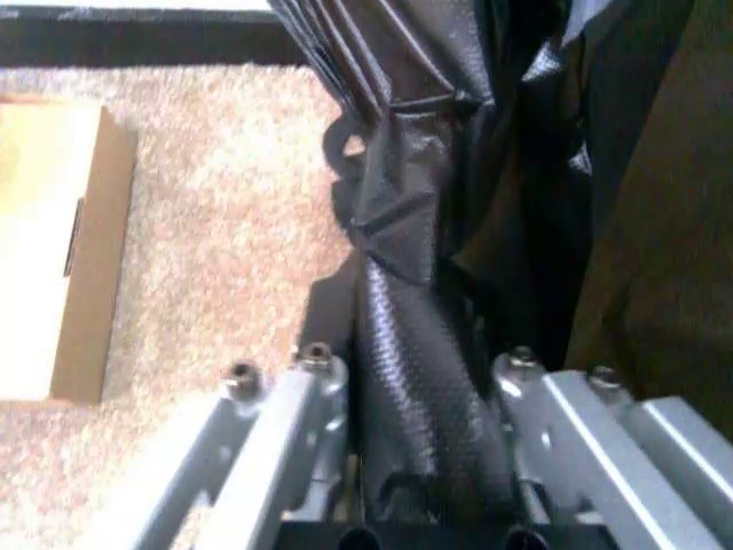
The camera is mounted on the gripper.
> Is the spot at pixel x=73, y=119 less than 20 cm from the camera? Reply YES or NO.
NO
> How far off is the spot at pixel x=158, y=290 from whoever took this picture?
Roughly 34.6 cm
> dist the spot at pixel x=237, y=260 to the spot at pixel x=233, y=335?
Roughly 5.5 cm
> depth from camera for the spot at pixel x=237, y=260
Roughly 35.5 cm
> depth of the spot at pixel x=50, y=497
Roughly 29.7 cm
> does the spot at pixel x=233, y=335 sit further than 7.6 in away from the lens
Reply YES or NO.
YES
